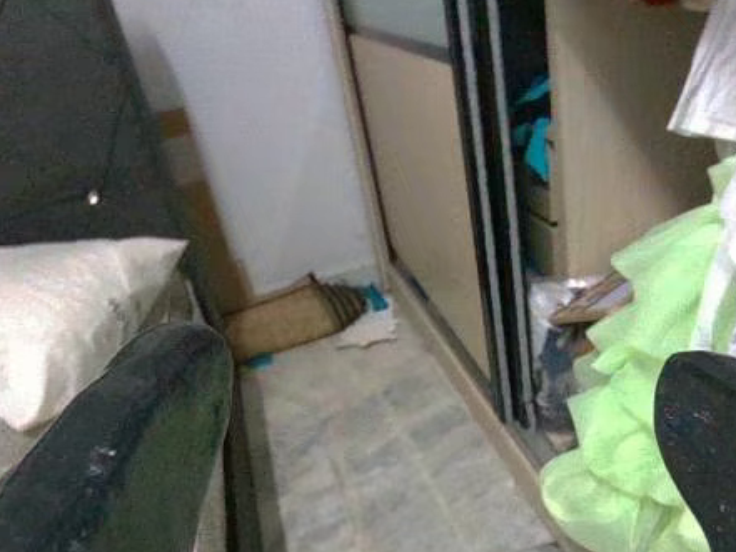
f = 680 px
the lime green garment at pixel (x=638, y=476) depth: 0.72m
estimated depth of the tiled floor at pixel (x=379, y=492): 1.18m
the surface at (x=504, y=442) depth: 1.16m
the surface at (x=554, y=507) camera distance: 0.82m
